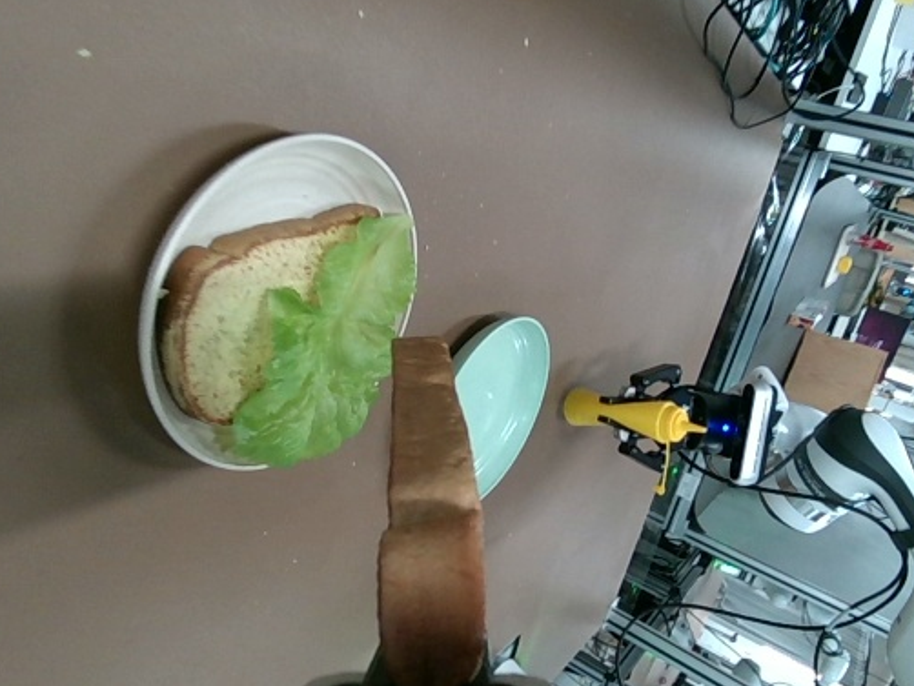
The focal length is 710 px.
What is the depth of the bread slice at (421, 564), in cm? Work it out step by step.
Physical size ≈ 1.7 cm
Opposite edges: (379, 564), (483, 564)
Apparent size = 483 - 379 = 104 px
Depth = focal length * physical size / apparent size = 710 * 1.7 / 104 = 11.6 cm
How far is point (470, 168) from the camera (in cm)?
54.2
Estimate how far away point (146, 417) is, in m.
0.380
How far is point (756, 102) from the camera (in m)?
1.134
